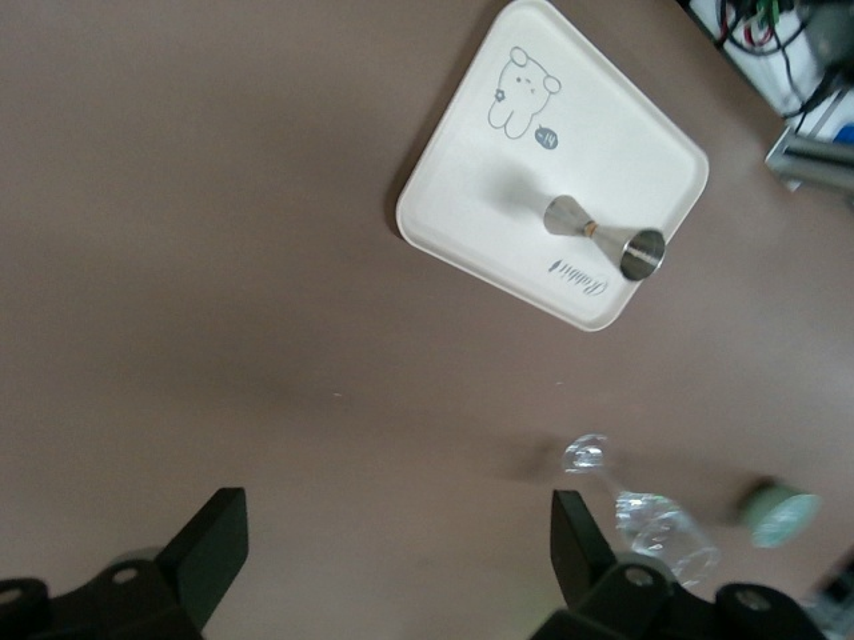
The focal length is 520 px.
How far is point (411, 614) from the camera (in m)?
0.743
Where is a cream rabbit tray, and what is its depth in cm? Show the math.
Location: (587, 147)
Edge pixels: (498, 287), (618, 69)
Apparent size = √((618 - 498)² + (287 - 69)²) = 249 px
Physical size ≈ 22.2 cm
Depth = focal length · physical size / apparent size = 520 · 22.2 / 249 = 46.4 cm
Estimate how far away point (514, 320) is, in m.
0.558
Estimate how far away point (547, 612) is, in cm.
89.5
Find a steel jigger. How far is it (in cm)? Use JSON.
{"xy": [602, 239], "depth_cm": 44.9}
